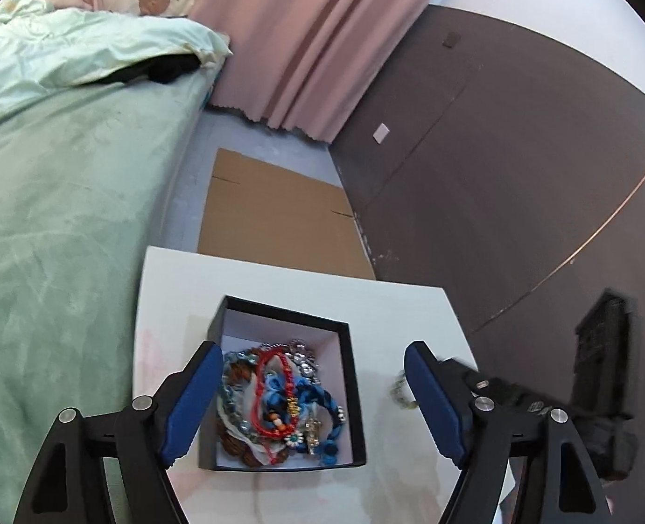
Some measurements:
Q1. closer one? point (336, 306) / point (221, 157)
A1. Point (336, 306)

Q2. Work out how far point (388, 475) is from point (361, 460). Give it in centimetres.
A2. Approximately 9.2 centimetres

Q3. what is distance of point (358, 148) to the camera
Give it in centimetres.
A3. Approximately 144.2 centimetres

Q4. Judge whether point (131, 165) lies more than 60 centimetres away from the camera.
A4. No

